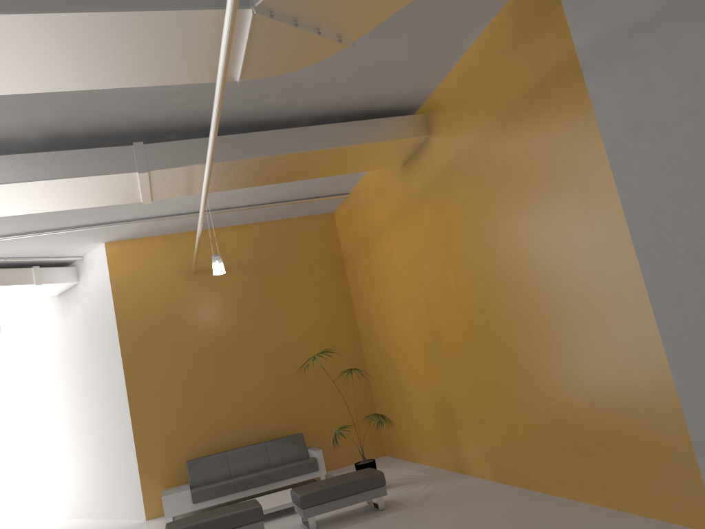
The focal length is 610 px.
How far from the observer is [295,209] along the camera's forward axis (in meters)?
10.7

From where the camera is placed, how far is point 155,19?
402cm

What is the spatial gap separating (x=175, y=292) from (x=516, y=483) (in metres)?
6.33

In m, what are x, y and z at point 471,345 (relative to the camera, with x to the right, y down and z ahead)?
(1.39, 0.94, 7.12)

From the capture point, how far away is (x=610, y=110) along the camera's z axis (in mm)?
4599

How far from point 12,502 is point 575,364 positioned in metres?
13.2

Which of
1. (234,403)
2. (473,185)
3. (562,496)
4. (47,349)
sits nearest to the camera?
(562,496)

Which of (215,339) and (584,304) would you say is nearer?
(584,304)

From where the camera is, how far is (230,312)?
10.5 m

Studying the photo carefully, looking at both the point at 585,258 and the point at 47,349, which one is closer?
the point at 585,258

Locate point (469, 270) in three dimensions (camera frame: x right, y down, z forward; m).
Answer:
(1.32, 0.07, 6.90)

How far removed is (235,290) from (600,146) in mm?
7269

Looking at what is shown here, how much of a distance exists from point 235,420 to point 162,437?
116 centimetres

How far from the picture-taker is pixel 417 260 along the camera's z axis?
26.9 ft

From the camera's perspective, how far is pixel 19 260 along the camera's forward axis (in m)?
10.0

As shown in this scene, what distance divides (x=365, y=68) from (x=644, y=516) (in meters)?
4.71

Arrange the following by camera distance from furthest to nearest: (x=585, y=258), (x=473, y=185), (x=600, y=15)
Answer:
(x=473, y=185), (x=585, y=258), (x=600, y=15)

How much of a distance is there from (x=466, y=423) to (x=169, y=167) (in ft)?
15.1

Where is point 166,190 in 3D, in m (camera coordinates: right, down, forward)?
(-2.12, -0.84, 6.96)

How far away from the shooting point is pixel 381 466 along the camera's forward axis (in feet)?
32.0

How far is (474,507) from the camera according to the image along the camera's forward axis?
6.17 metres

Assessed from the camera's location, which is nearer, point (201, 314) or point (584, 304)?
point (584, 304)

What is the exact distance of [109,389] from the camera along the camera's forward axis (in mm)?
10210
